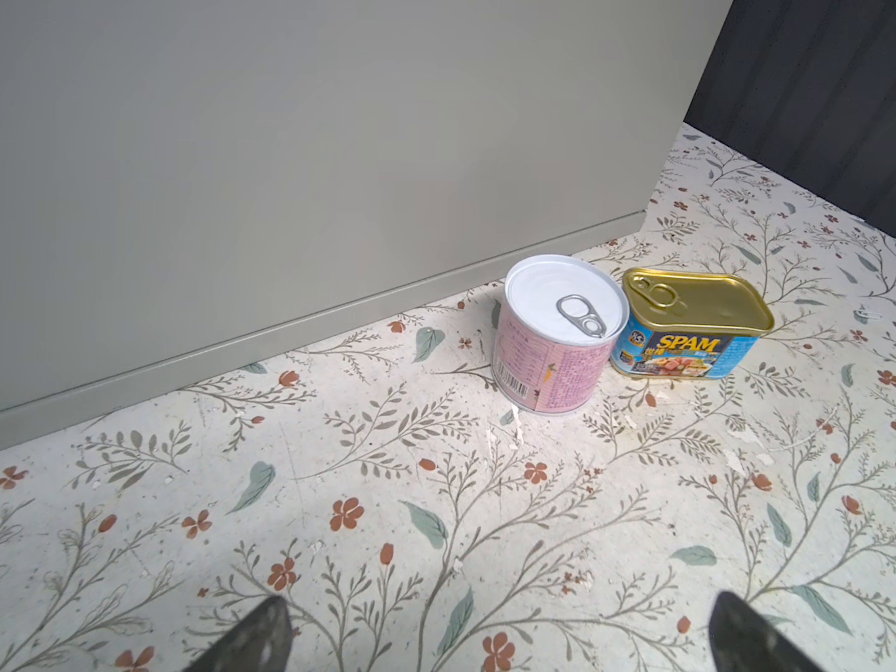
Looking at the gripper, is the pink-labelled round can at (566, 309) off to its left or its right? Right.
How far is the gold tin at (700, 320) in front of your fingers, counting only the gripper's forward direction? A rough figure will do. Approximately 20 cm.
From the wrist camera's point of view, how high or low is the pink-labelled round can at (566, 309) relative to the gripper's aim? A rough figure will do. Up: 1 cm.
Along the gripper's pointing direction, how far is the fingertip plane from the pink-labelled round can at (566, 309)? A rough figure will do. Approximately 17 cm.
